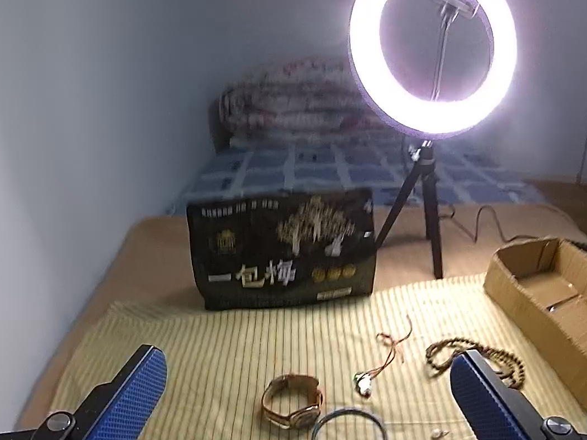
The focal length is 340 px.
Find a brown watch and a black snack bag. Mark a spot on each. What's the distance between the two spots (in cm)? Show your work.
Brown watch: at (292, 398), depth ≈ 33.0 cm
Black snack bag: at (282, 250), depth ≈ 42.9 cm
Offset across the image ≈ 15.4 cm
Depth offset = 42.9 − 33.0 = 9.9 cm
Straight-line distance = √(offset across the image² + depth offset²) = √(15.4² + 9.9²) = 18.3 cm
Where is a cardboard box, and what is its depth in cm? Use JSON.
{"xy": [577, 303], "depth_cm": 39.4}
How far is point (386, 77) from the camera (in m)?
0.373
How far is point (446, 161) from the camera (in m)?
1.022
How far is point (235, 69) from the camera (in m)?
1.418
